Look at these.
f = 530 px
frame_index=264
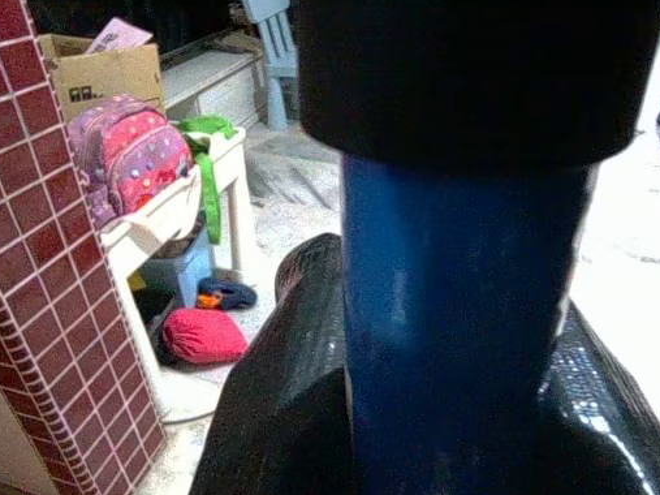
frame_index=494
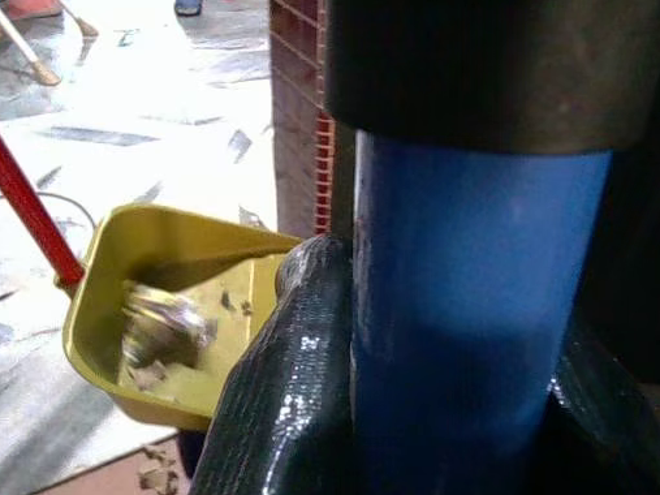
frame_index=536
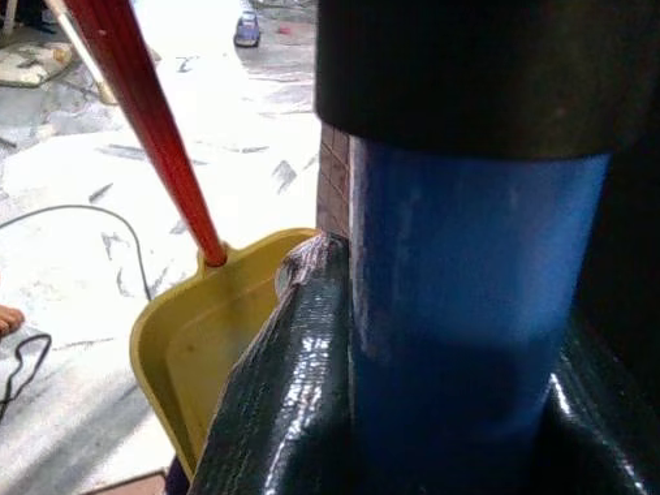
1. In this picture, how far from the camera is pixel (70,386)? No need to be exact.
~98 centimetres
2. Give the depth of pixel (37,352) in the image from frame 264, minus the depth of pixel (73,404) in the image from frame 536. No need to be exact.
-28 centimetres
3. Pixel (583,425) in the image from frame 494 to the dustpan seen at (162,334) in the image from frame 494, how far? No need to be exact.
~56 centimetres
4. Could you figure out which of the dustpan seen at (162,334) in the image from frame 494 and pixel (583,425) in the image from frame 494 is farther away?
the dustpan seen at (162,334) in the image from frame 494
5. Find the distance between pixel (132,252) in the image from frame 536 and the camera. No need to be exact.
~128 centimetres
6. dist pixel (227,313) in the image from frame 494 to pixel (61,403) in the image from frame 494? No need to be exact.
~48 centimetres
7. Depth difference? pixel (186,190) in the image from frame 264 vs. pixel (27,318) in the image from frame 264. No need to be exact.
~34 centimetres
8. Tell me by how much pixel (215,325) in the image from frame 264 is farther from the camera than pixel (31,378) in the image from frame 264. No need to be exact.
~45 centimetres
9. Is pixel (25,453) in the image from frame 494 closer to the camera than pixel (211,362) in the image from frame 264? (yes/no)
yes
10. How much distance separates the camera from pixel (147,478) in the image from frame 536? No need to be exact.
~86 centimetres
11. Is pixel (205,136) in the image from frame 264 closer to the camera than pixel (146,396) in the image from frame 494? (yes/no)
no
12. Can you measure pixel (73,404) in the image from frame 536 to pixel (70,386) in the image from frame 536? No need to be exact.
~4 centimetres
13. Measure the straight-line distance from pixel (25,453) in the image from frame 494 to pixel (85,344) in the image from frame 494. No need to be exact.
~48 centimetres
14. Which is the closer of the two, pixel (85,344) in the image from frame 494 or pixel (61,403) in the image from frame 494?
pixel (85,344) in the image from frame 494
